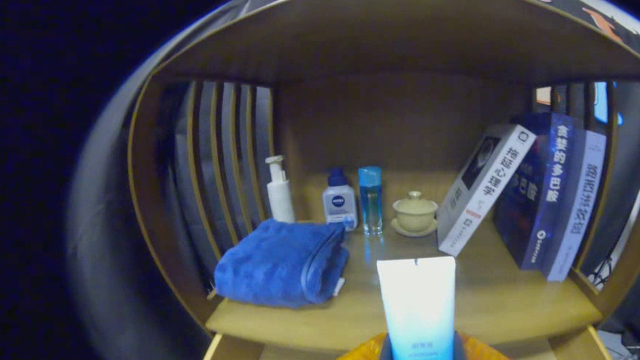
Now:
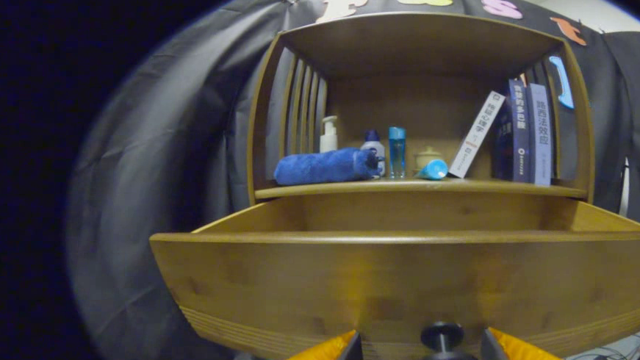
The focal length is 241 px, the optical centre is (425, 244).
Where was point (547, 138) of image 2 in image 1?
[582, 225]
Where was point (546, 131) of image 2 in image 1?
[584, 215]
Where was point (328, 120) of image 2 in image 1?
[273, 162]
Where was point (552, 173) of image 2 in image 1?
[571, 265]
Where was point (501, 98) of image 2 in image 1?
[530, 139]
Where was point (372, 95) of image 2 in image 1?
[336, 105]
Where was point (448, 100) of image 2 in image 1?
[445, 111]
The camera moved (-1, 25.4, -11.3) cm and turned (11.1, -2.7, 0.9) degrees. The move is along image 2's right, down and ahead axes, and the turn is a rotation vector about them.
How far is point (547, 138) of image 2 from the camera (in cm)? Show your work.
Match in image 1: (582, 225)
Lens distortion: too large to triangulate
Depth ≈ 37.9 cm
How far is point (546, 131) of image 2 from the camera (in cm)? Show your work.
Match in image 1: (584, 215)
Lens distortion: too large to triangulate
Depth ≈ 37.4 cm
